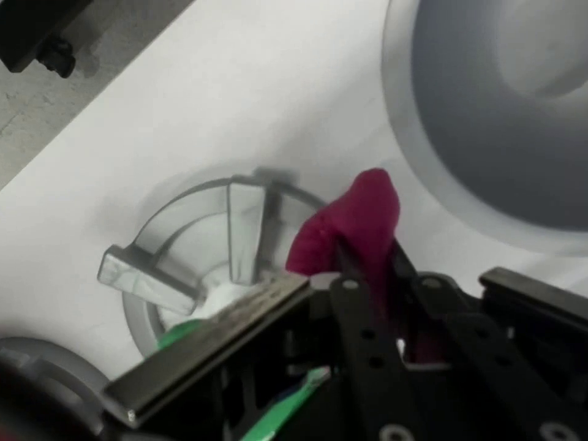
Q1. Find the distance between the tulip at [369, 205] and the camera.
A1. 16 centimeters

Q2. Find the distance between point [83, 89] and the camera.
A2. 70 centimeters

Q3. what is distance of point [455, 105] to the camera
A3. 19 centimeters

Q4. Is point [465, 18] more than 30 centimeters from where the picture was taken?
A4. no

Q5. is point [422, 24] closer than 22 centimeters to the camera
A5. yes

